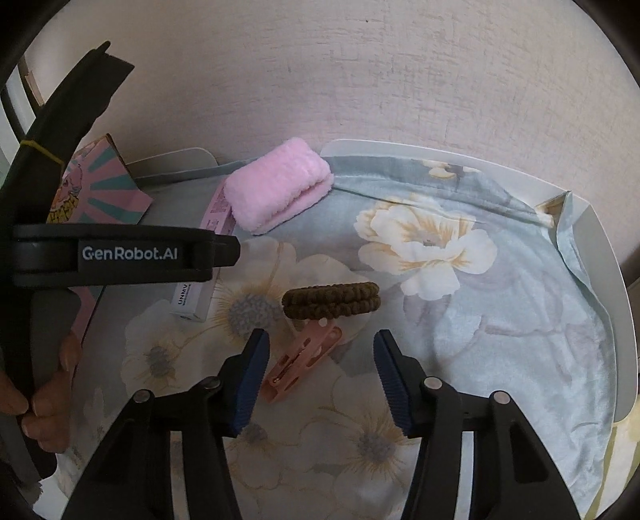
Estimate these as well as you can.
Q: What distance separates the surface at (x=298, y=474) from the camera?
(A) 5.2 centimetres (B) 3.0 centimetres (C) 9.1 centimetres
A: C
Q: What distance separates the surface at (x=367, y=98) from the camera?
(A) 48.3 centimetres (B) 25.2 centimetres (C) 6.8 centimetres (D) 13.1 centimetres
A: D
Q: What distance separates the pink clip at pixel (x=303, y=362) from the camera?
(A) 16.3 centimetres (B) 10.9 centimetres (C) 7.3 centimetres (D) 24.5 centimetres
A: B
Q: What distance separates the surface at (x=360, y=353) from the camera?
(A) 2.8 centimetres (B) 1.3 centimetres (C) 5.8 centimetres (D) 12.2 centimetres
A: D
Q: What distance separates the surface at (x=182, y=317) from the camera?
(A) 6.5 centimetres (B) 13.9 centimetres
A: B
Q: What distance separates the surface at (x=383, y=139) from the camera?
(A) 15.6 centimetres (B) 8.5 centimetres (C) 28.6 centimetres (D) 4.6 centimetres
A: A
